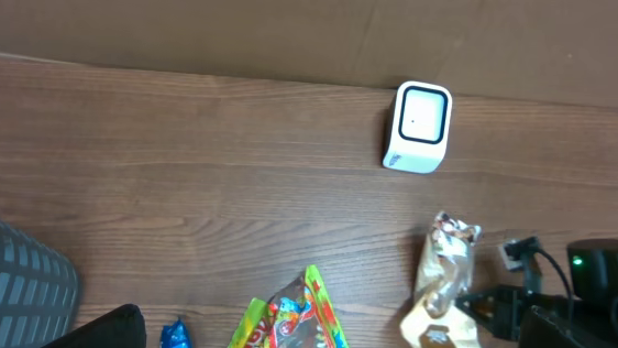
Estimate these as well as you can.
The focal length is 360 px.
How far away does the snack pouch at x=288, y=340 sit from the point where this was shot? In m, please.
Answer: ~0.444m
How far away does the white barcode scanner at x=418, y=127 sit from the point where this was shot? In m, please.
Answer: ~0.550m
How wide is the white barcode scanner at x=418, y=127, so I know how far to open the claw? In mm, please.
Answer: ~90mm
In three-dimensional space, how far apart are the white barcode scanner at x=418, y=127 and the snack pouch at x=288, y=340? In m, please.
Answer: ~0.359m
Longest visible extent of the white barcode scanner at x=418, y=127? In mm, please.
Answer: ~138mm
